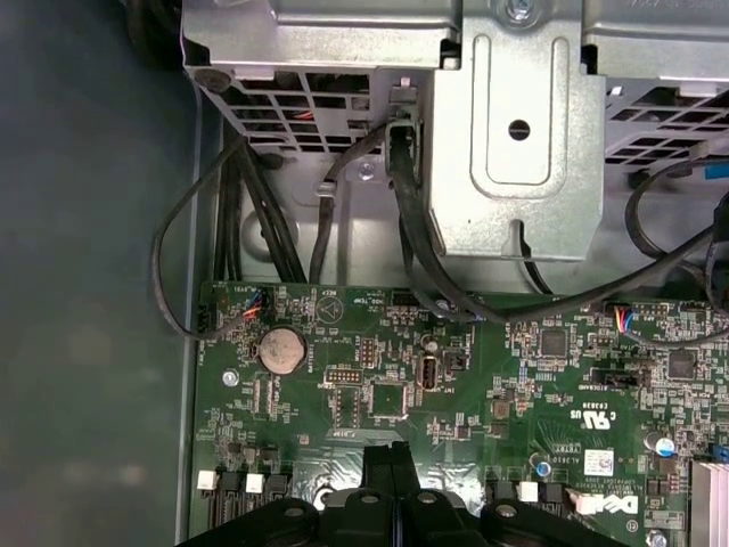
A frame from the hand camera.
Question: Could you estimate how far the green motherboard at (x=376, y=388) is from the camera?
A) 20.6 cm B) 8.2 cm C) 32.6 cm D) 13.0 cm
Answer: A

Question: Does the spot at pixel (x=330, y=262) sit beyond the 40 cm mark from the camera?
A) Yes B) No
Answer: B

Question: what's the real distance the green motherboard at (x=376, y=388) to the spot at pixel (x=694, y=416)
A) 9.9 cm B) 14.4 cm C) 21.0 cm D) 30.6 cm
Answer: B

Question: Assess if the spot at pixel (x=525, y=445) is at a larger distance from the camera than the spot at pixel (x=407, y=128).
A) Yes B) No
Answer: A

